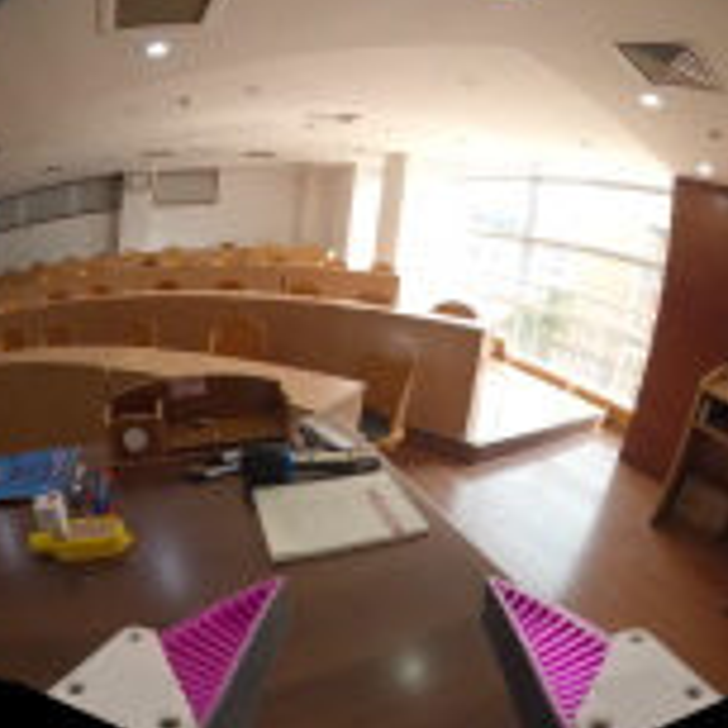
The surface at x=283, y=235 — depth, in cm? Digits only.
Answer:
738.2
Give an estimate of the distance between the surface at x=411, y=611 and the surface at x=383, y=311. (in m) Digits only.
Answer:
2.356
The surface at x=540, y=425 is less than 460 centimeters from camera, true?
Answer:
yes
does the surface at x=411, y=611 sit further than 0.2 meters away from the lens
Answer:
yes
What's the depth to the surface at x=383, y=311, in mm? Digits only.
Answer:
2722
